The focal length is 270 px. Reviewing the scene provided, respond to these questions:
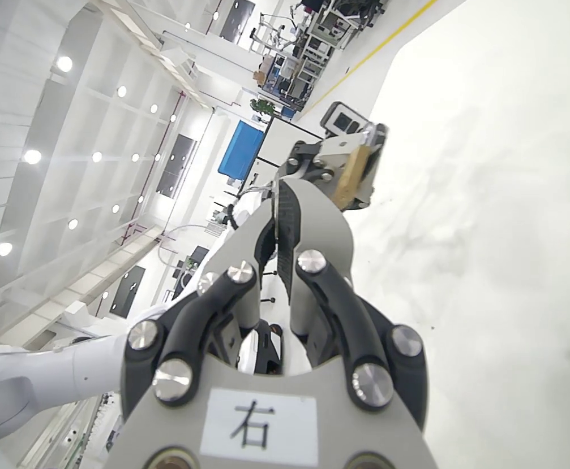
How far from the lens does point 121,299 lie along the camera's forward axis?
548.9 cm

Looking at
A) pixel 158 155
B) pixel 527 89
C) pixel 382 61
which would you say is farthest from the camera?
pixel 158 155

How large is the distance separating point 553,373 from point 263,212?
0.671 ft

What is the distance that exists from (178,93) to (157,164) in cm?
170.4

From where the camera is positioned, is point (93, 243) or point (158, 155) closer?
point (93, 243)

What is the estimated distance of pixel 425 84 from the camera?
0.420 metres

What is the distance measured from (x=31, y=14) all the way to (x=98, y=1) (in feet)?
2.608

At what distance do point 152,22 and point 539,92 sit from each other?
5.109m

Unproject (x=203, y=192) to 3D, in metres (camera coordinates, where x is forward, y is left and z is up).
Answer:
(5.999, 1.799, 0.971)

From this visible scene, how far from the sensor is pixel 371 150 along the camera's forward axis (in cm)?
18.1

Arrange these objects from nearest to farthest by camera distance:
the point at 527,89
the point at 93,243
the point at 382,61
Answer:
the point at 527,89 < the point at 382,61 < the point at 93,243

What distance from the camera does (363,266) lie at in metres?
0.432

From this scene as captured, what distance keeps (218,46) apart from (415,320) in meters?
5.361

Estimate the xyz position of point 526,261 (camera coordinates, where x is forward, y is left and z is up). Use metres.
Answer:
(0.212, -0.181, -0.020)

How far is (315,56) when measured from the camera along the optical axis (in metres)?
4.742

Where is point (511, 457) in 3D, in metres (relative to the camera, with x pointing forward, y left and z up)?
(0.182, -0.144, -0.142)

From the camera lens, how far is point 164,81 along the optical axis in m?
5.029

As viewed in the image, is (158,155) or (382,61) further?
(158,155)

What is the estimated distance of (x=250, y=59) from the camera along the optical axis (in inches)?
174.94

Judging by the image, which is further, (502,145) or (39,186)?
(39,186)

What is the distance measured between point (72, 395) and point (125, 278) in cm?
597.5

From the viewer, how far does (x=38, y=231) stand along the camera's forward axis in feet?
11.944

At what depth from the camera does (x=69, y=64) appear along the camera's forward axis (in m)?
2.792
